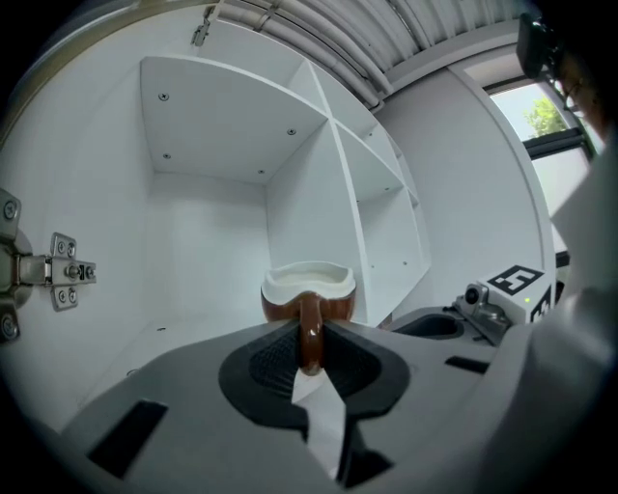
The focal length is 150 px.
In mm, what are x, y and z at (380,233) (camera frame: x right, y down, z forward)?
(276, -50, 531)

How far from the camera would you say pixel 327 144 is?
7.93 inches

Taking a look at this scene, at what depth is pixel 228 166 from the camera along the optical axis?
27.4 cm

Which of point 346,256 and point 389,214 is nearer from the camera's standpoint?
point 346,256

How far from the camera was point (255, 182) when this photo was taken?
1.176 ft

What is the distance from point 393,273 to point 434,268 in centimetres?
36.8

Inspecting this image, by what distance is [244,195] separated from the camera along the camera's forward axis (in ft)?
1.11

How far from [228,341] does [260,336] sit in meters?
0.02

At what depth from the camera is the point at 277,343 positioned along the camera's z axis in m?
0.07

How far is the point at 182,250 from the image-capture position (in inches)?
9.40

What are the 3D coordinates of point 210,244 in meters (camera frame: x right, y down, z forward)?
(-0.210, -0.003, 0.276)

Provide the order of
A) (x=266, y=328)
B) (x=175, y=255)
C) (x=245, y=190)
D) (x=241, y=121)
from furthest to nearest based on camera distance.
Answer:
(x=245, y=190) > (x=175, y=255) > (x=241, y=121) > (x=266, y=328)

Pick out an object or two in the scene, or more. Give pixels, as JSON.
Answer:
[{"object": "cup", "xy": [306, 289]}]

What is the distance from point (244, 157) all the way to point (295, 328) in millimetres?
318

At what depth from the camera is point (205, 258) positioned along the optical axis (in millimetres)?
265

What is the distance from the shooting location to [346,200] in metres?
0.18

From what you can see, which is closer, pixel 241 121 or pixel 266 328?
pixel 266 328

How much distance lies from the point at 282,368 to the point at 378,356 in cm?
5.9
